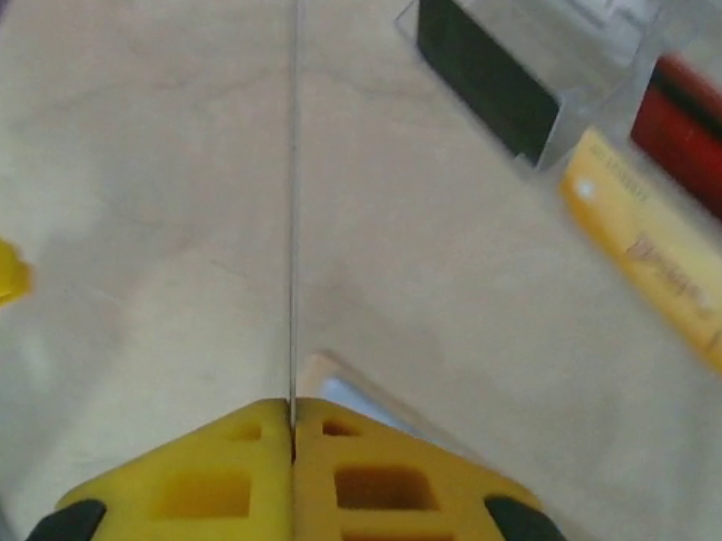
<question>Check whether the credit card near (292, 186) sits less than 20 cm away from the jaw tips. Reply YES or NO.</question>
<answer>NO</answer>
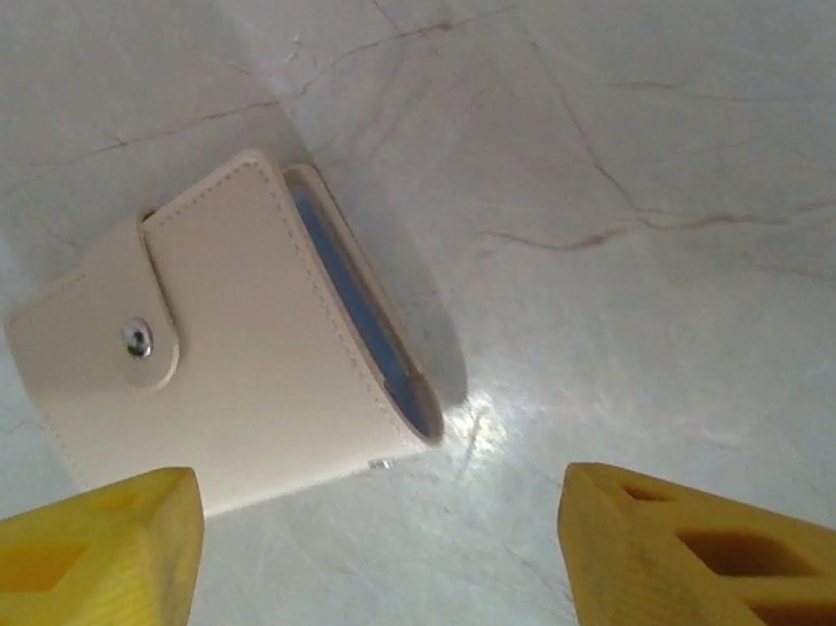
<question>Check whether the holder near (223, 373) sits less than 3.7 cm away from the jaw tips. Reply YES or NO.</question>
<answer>NO</answer>
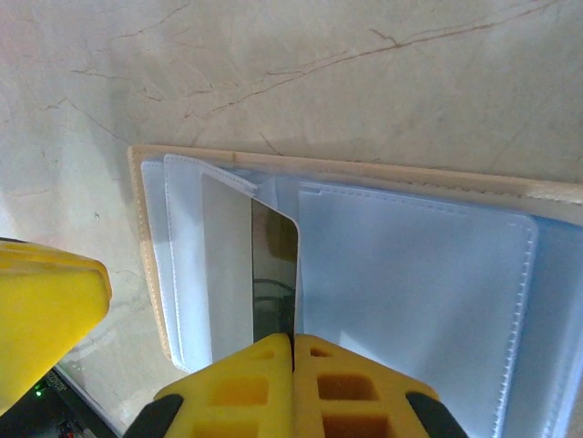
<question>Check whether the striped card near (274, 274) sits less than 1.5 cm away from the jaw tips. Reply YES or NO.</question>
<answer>NO</answer>
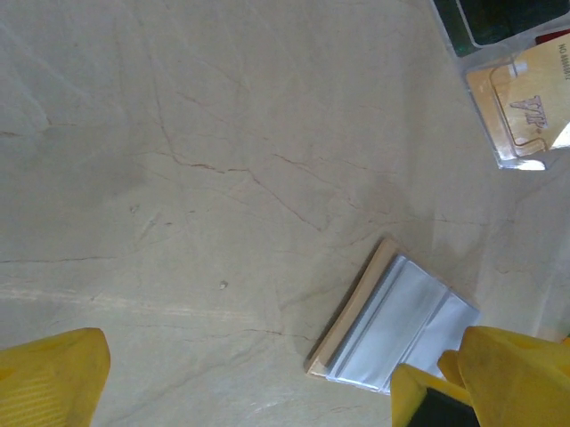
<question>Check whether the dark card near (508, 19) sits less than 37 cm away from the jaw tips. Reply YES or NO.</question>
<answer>YES</answer>
